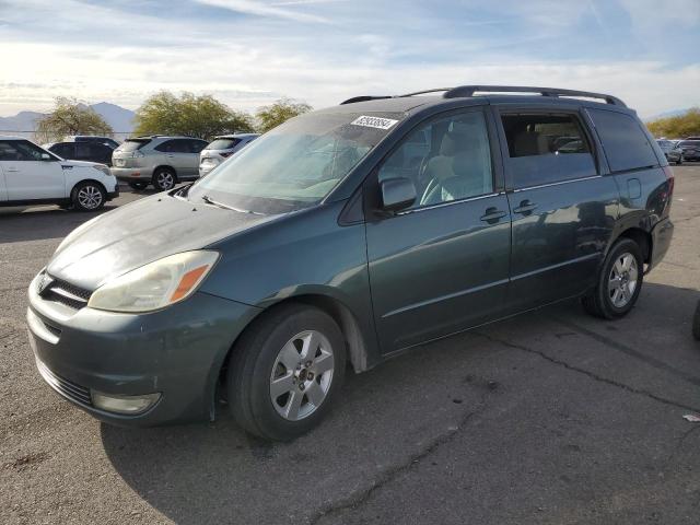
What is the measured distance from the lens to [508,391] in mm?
3639

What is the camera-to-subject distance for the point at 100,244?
124 inches

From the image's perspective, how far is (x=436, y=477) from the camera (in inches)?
108

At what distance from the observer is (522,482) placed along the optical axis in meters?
2.70

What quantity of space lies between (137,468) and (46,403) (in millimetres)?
953

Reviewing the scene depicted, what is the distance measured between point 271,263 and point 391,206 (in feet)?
2.48

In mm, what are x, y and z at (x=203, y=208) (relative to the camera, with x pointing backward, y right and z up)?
(-3471, -865, 321)

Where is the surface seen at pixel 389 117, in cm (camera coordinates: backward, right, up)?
(-360, 25, 89)

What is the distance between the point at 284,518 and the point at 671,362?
303cm

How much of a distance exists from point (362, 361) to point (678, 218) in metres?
9.98

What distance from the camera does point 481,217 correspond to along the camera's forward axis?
3686 millimetres

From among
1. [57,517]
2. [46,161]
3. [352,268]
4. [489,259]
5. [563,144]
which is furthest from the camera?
[46,161]

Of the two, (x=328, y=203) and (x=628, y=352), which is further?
(x=628, y=352)

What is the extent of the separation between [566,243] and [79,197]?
10366 millimetres

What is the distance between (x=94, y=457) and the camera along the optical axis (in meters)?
2.90

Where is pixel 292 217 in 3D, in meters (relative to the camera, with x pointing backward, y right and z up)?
(-3.00, -0.29, 0.23)

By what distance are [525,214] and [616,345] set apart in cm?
134

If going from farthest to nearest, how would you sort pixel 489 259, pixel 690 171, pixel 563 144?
pixel 690 171
pixel 563 144
pixel 489 259

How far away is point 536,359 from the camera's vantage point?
413cm

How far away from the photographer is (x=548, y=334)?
462cm

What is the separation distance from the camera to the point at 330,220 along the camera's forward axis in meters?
3.06

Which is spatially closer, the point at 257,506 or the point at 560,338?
the point at 257,506

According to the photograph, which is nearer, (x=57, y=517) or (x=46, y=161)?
(x=57, y=517)
